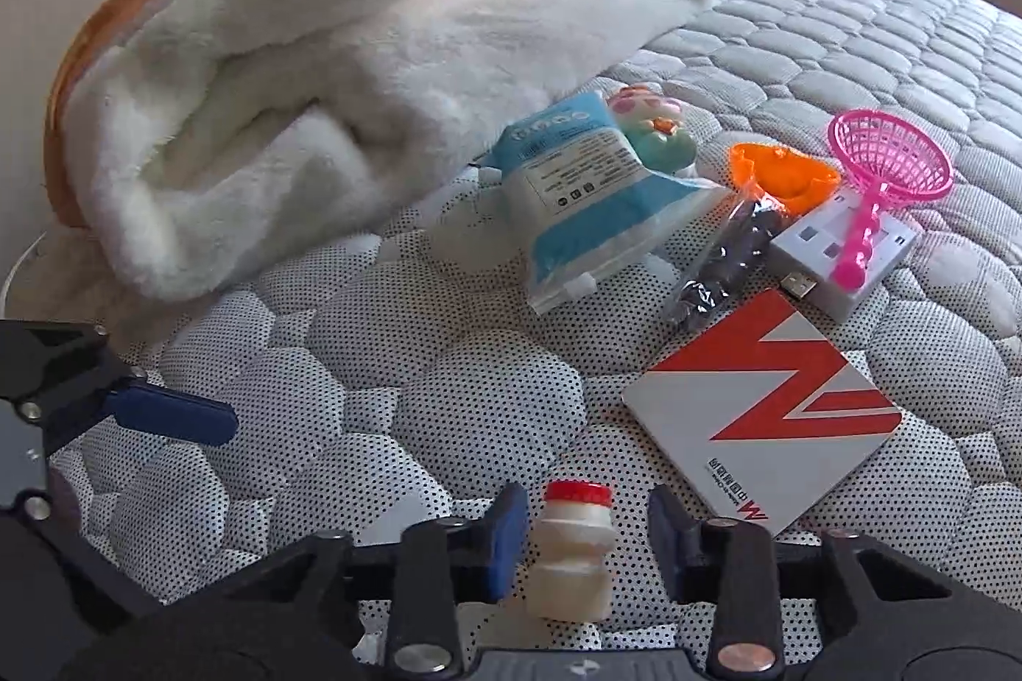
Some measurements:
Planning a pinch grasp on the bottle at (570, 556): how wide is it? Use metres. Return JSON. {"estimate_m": 0.022}
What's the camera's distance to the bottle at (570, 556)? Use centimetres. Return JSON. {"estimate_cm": 15.9}
